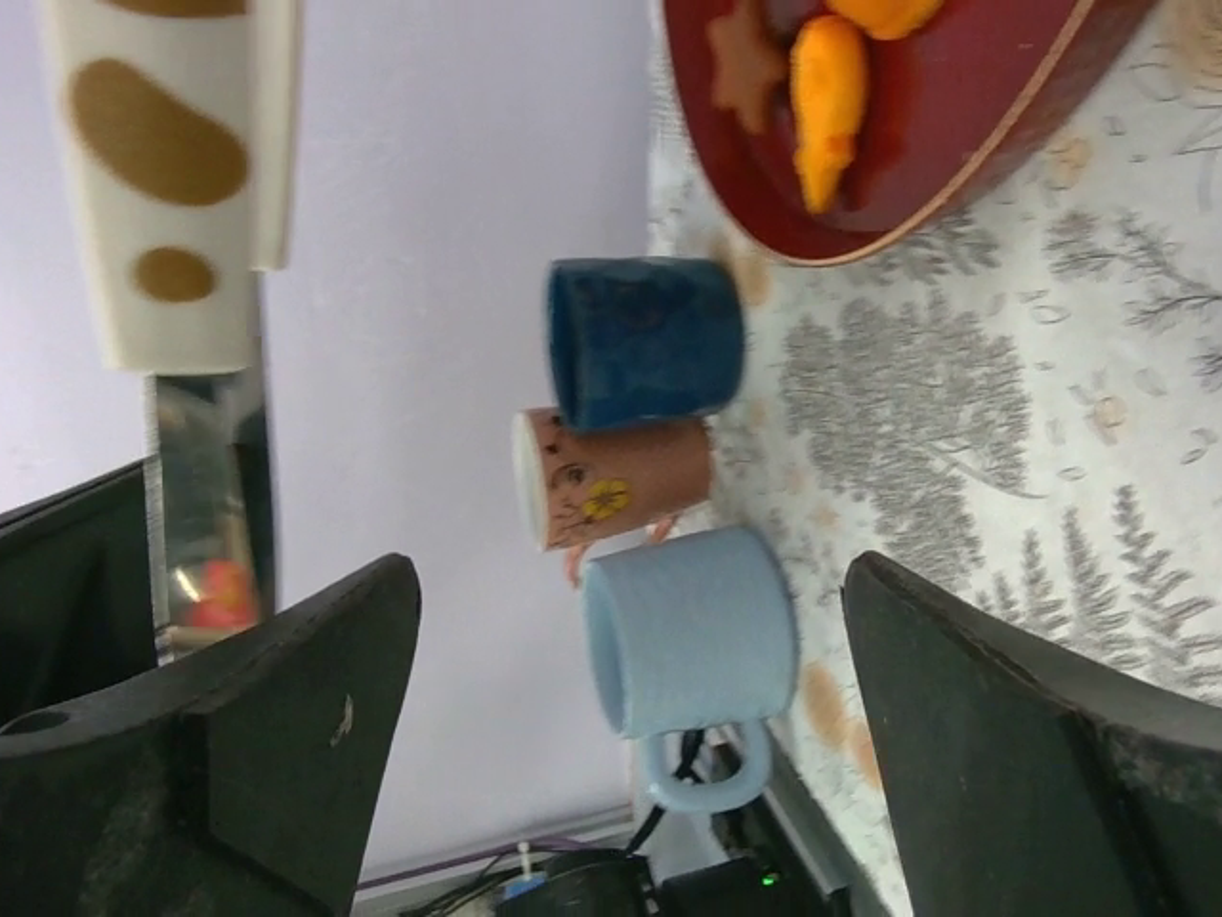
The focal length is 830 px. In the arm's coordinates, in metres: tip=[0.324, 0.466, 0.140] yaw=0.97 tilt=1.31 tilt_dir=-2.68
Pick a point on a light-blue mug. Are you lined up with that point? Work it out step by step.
Light-blue mug: at (686, 631)
Going straight down, the gripper lands at: (1204, 480)
Gap right in the picture ≈ -0.181 m
Gap up in the picture ≈ -0.142 m
Picture right, in the arm's axes = (cos(yaw), sin(yaw)) = (cos(0.97), sin(0.97)) = (0.565, 0.825)
Picture up, in the arm's axes = (-sin(yaw), cos(yaw)) = (-0.825, 0.565)
Move = gap right · picture right + gap up · picture up = -0.181 · (0.565, 0.825) + (-0.142) · (-0.825, 0.565) = (0.015, -0.230) m
New position = tip + move = (0.324, 0.466) + (0.015, -0.230) = (0.339, 0.236) m
Distance to move = √(0.015² + (-0.230)²) = 0.230 m
Lined up (within 0.02 m)? 0.230 ≥ 0.02, so no
